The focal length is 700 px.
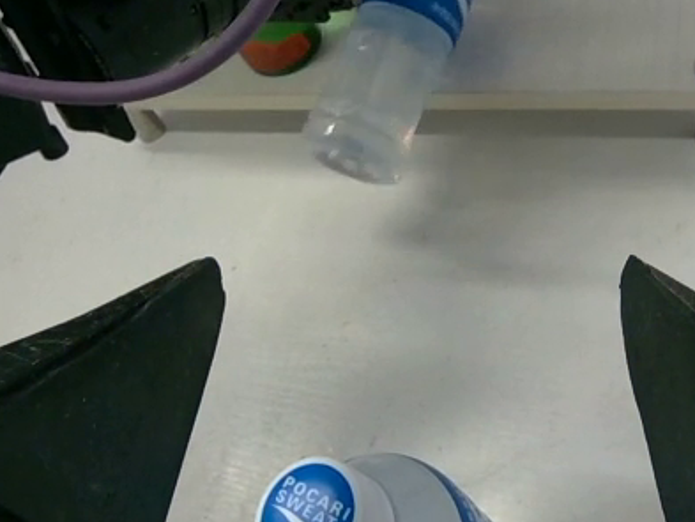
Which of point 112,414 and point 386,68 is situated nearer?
point 112,414

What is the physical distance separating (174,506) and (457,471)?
0.547 ft

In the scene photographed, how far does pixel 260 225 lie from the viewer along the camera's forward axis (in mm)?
523

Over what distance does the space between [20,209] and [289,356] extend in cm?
31.8

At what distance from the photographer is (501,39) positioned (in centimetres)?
44.5

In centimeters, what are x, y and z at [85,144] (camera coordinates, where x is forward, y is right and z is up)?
(65.4, -23.3, 10.6)

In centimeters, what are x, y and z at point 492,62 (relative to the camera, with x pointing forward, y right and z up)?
(43.7, 9.4, 12.9)

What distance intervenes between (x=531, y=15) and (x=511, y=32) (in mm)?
20

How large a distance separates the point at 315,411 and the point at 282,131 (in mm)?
244

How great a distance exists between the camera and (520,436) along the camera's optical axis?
14.69 inches

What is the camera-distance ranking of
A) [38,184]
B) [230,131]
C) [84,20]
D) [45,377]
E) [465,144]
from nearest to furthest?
[45,377], [84,20], [465,144], [230,131], [38,184]

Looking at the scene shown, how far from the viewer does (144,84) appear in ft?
0.798

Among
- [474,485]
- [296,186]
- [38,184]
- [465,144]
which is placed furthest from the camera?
[38,184]

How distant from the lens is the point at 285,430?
42.8cm

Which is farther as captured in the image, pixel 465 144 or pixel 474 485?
pixel 465 144

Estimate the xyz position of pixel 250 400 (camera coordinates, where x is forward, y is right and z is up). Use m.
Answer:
(0.447, -0.058, -0.084)

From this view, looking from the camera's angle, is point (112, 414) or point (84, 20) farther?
point (84, 20)

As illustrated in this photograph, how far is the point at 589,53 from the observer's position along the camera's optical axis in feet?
1.351

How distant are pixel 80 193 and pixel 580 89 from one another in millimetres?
425

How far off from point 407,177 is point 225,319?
158mm

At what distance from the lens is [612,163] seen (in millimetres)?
440

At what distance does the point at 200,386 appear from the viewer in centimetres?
14.8

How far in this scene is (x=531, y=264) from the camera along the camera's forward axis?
0.424 m
